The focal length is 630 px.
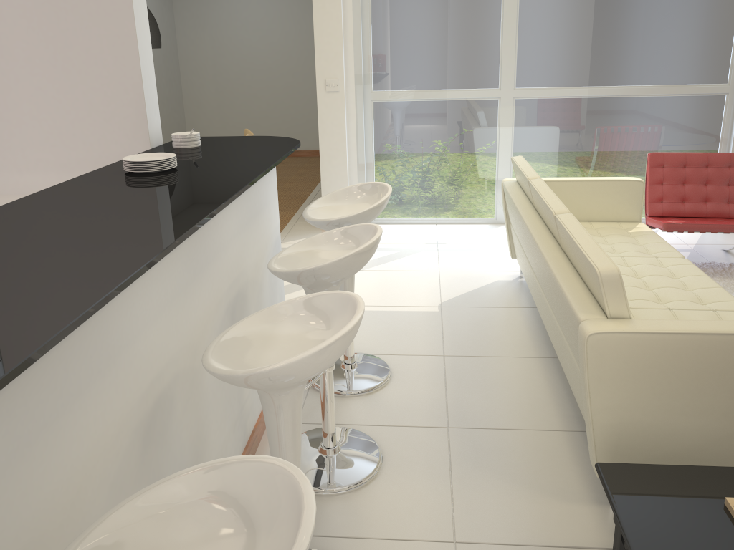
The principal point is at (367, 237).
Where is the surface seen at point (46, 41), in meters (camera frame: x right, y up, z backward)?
(-1.55, 0.95, -3.07)

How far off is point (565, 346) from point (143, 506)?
2071 millimetres

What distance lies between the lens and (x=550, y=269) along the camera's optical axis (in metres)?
2.77

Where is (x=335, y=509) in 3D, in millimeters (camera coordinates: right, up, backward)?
(-118, -1029, -2399)

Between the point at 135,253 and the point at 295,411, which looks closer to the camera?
the point at 135,253

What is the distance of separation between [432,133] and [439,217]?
0.81 meters

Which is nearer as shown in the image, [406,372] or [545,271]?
[545,271]

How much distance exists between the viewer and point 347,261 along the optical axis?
7.27ft

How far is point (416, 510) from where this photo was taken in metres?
2.39

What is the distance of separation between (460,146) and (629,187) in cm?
187

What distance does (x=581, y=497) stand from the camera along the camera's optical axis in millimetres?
2428

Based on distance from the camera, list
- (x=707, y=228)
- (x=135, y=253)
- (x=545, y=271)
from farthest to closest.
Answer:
1. (x=707, y=228)
2. (x=545, y=271)
3. (x=135, y=253)

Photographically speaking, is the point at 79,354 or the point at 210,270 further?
the point at 210,270

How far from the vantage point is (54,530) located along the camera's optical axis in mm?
1280

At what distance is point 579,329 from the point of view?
2212 millimetres

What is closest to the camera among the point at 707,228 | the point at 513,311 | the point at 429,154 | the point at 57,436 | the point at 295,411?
the point at 57,436

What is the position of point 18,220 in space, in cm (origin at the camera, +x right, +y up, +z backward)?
(-103, 5, -187)

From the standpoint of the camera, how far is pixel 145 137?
3.17m

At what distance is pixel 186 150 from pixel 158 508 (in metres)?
2.24

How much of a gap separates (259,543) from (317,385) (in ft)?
7.31

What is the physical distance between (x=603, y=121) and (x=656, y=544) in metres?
4.73

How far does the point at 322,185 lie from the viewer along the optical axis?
6008 mm

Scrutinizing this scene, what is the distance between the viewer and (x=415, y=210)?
616cm
